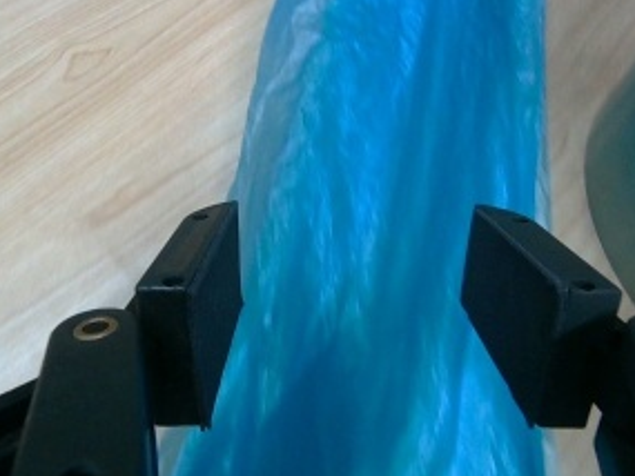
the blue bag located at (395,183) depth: 17.1 cm.
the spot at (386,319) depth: 15.1 cm.
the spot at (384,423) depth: 13.8 cm.
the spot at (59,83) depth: 17.7 cm.
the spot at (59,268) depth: 14.9 cm.
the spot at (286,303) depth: 14.9 cm.
